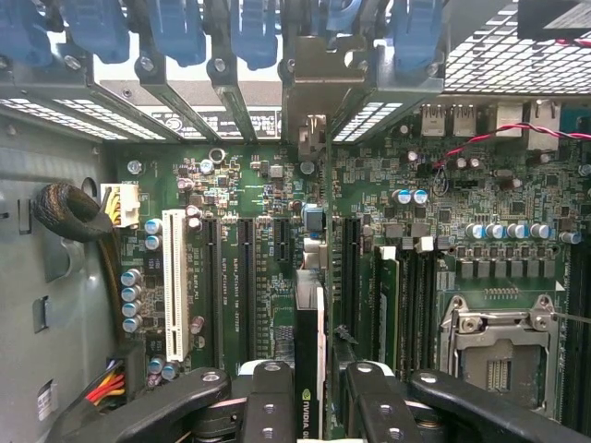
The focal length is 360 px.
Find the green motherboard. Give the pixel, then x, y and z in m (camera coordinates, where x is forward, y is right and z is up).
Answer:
(249, 194), at (0.214, -0.026, 0.018)

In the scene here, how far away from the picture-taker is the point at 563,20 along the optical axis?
8.0cm

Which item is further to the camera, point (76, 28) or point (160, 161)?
point (160, 161)

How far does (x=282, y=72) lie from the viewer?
0.343ft

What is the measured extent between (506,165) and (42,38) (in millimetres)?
231

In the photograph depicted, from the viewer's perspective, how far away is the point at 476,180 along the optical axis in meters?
0.216

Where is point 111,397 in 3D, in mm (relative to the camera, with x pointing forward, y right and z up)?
(189, -96, -90)

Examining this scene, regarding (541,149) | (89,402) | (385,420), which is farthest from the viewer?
(541,149)

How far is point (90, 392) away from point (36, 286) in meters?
0.060

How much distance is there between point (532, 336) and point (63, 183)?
0.273 metres

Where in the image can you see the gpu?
(309, 369)

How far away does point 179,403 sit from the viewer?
3.42 inches

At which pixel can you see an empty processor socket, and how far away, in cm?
(500, 352), 22.4 cm

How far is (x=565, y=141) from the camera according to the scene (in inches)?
8.63

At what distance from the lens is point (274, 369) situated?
108 mm

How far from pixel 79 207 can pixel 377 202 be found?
15.6 cm

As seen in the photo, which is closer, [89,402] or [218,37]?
[218,37]

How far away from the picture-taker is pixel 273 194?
8.45 inches

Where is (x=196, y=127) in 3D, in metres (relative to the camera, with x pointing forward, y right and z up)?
(0.174, -0.047, 0.047)

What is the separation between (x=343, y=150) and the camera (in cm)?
21.4
